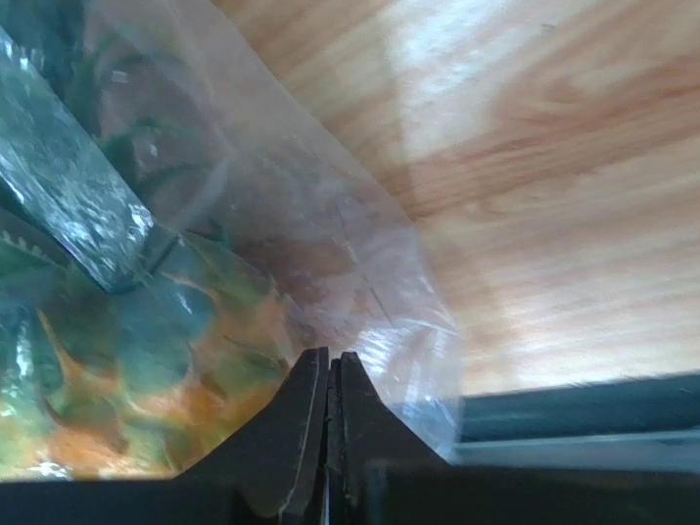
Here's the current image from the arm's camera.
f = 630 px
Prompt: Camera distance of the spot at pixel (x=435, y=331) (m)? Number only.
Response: 0.168

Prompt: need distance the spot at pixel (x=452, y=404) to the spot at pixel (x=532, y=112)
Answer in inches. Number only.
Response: 3.4

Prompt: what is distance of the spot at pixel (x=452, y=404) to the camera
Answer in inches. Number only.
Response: 7.0

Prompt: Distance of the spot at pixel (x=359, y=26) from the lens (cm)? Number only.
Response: 13.2

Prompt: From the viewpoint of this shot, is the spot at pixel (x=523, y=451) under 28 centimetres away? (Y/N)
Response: Y.

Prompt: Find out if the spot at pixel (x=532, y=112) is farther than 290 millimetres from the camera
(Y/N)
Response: N.

